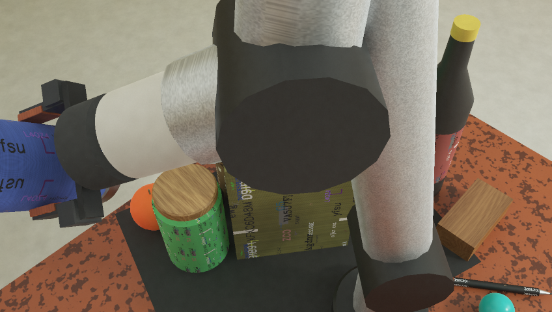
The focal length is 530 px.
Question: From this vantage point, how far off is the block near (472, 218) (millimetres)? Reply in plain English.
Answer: Around 747 millimetres.

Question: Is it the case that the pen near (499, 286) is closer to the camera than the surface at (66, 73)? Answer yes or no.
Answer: yes

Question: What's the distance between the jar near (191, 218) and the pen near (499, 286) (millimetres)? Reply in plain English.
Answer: It comes to 420 millimetres.

